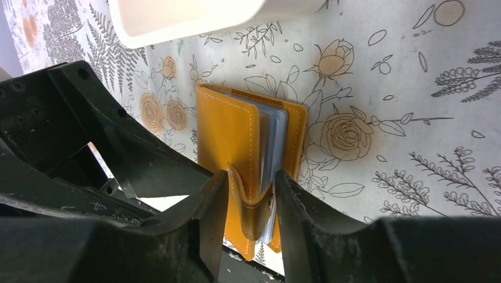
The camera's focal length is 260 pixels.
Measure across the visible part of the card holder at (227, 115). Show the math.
True size ≈ 9.9 cm
Edge pixels: (227, 238), (254, 93)
Size in pixels = √((254 − 227)² + (238 − 93)²) = 147 px
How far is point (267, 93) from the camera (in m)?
0.16
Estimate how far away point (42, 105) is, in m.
0.14
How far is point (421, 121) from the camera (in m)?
0.11
